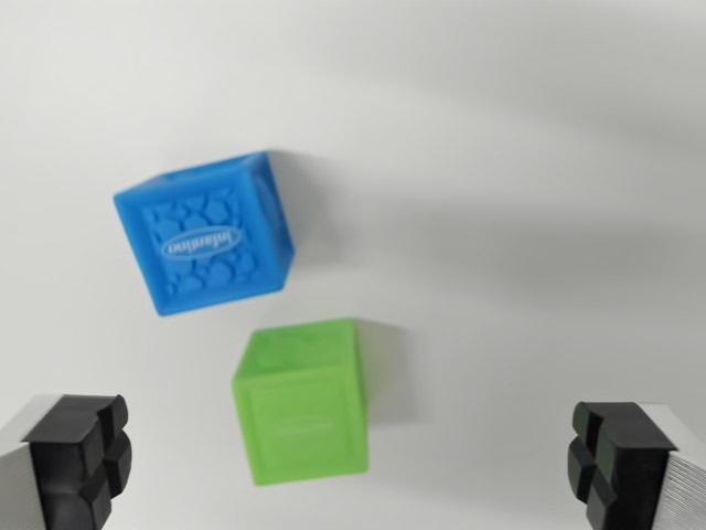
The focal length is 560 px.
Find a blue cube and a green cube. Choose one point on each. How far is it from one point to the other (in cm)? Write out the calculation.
Blue cube: pixel (207, 234), depth: about 22.4 cm
Green cube: pixel (300, 403), depth: about 24.6 cm
Difference across the image: about 8.1 cm
Depth difference = 24.6 - 22.4 = 2.2 cm
Straight-line distance = sqrt(difference across the image^2 + depth difference^2) = sqrt(8.1^2 + 2.2^2) = 8.4 cm
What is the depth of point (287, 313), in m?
0.290
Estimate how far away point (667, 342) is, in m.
0.296
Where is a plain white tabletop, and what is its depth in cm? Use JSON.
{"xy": [530, 167], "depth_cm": 26.8}
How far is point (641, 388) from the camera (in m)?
0.304
